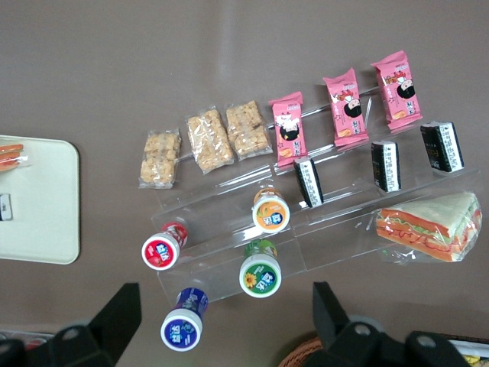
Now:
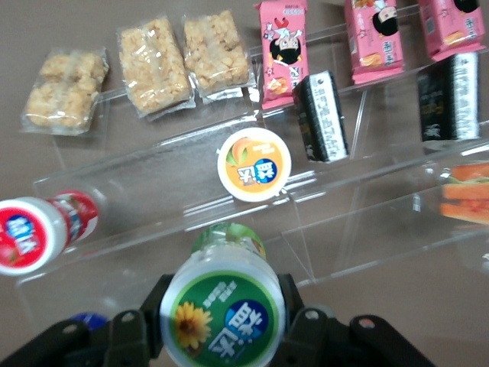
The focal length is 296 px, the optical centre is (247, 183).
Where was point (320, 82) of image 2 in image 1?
[305, 166]
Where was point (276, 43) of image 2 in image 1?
[284, 127]
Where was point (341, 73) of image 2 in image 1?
[330, 133]
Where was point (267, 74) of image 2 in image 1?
[278, 147]
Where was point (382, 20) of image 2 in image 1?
[350, 108]
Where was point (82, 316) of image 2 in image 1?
[190, 289]
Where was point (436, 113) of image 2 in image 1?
[377, 174]
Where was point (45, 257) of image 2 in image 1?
[173, 262]
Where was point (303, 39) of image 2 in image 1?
[300, 124]
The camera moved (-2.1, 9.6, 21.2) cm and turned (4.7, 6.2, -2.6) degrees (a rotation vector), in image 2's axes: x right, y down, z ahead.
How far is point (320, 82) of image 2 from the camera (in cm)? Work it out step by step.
Same point in image 1: (305, 166)
Lens distortion: small
Without the rotation = (305, 166) rotated by (-4.7, -6.2, 2.6) degrees = (272, 192)
Parallax in y = 192 - 82 = 110 px
Pixels from centre = 192 - 183 = 9 px
Depth = (focal length * move down - pixels from centre * move ahead) / parallax = (296 * 9.6 - 9 * 21.2) / 110 = (2841.6 - 190.8) / 110 = 2650.8 / 110 = 24.1 cm
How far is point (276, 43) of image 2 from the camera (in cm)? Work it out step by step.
Same point in image 1: (284, 127)
Lens distortion: small
Without the rotation = (284, 127) rotated by (-4.7, -6.2, 2.6) degrees = (253, 153)
Parallax in y = 153 - 43 = 110 px
Pixels from centre = 153 - 183 = -30 px
Depth = (focal length * move down - pixels from centre * move ahead) / parallax = (296 * 9.6 - (-30) * 21.2) / 110 = (2841.6 - (-636)) / 110 = 3477.6 / 110 = 31.6 cm
